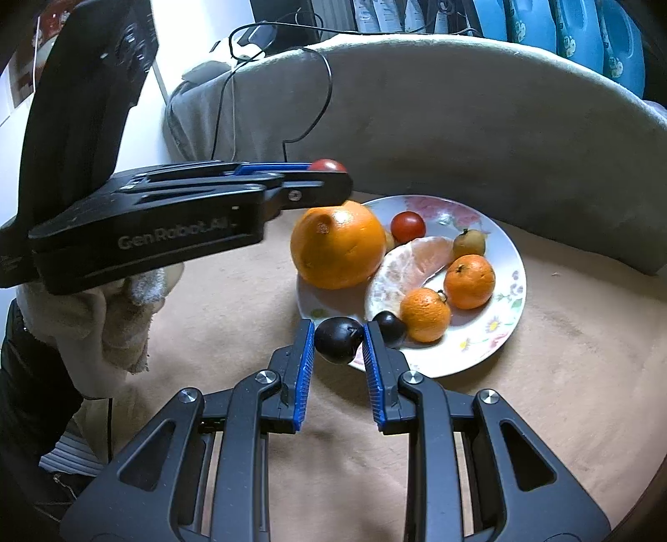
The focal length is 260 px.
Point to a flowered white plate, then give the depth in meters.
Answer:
(500,333), 0.136 meters

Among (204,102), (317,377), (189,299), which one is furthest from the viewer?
(204,102)

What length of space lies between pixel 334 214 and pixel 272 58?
23.7 centimetres

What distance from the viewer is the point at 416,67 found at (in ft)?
0.561

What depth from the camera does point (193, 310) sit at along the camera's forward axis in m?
0.236

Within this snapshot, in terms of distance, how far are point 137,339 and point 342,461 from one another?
5.51 inches

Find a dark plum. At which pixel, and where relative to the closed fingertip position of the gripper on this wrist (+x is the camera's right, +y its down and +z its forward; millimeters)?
[392,327], offset (34, 1, 24)

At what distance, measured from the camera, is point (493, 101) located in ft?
0.514

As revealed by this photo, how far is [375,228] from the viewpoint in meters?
0.173

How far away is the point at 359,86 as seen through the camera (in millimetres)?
213

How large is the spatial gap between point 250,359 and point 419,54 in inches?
11.78

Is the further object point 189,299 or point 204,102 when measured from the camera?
point 204,102

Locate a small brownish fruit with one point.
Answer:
(469,244)

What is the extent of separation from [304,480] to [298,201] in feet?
0.549

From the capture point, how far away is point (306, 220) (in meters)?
0.170

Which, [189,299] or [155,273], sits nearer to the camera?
[155,273]

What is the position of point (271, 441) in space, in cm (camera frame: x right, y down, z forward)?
(-4.4, 12.0, 14.3)

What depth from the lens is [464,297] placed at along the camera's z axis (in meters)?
0.165

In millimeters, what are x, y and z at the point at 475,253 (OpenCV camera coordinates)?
(111, -10, 183)

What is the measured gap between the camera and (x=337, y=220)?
0.163 meters

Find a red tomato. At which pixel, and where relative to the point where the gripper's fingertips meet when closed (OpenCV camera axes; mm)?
(408, 226), offset (62, -71, 85)
